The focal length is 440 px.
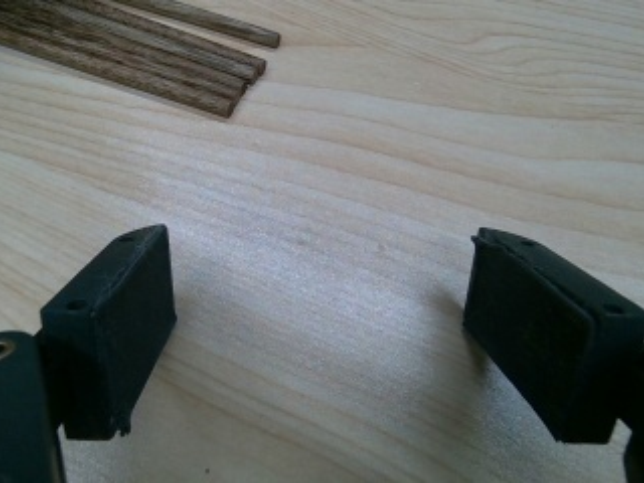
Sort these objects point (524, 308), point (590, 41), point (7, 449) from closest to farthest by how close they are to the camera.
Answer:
point (7, 449), point (524, 308), point (590, 41)

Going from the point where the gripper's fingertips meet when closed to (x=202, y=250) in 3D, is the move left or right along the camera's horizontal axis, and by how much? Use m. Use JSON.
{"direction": "left", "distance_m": 0.030}

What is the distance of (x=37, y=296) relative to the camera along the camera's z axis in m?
0.100

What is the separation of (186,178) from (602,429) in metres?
0.105

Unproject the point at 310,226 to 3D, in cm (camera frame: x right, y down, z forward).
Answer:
(-0.3, -0.4, 11.6)

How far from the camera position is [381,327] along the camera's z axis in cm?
10.5

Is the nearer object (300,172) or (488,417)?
(488,417)

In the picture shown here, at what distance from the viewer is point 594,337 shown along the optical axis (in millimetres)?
64

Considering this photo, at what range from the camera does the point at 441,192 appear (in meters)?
0.124

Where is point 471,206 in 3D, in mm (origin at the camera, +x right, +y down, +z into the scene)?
(40, -10, 123)

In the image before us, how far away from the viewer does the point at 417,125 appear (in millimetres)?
135

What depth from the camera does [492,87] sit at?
145mm

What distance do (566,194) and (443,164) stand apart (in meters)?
0.034

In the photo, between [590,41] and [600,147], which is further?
[590,41]

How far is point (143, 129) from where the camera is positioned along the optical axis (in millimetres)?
126

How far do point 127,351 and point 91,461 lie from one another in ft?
0.108

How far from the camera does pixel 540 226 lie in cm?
12.1

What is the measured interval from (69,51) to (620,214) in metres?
0.172

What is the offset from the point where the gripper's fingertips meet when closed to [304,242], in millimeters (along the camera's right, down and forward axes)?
(-4, -8, 1)

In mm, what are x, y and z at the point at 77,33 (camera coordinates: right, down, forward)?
(-81, -69, 138)

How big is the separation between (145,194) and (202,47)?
5.7cm

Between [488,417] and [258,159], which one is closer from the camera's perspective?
[488,417]

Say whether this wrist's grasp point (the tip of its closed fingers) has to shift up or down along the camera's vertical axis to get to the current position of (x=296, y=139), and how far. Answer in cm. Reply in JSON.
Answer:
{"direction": "up", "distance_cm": 3.8}

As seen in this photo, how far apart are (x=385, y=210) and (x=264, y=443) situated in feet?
0.215

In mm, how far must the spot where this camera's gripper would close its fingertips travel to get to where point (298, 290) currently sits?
8

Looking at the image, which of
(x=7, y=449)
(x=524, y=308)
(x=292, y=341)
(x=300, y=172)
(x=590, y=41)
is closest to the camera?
(x=7, y=449)

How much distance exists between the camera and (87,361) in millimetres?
61
